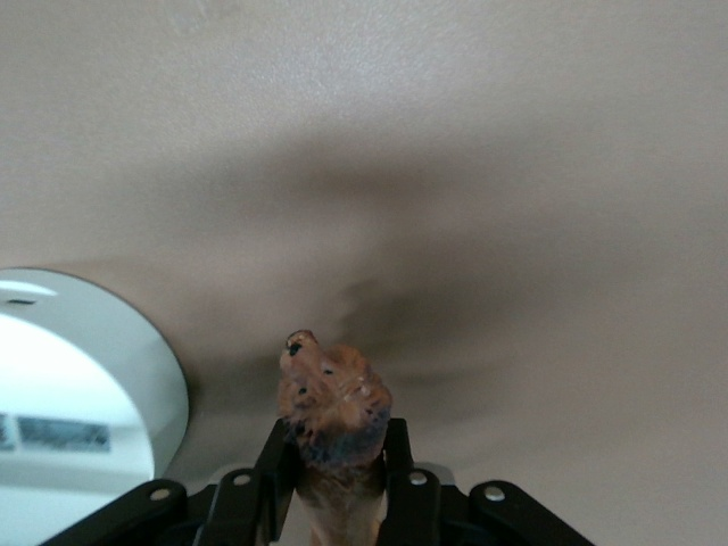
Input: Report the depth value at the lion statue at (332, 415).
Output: The lion statue at (332, 415) sits about 0.135 meters away.
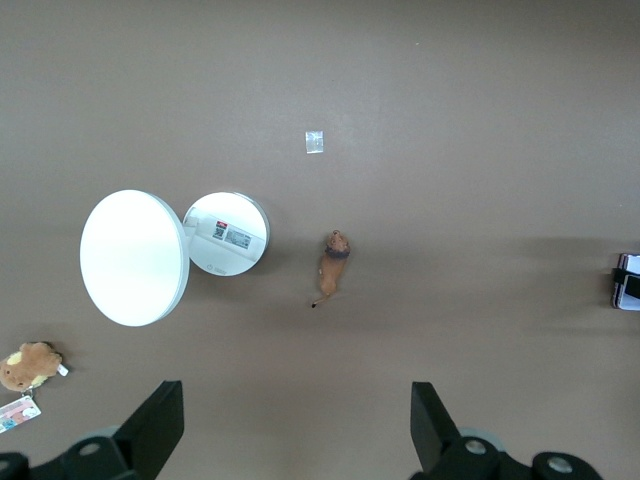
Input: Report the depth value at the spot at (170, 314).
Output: The spot at (170, 314) sits about 0.589 meters away.
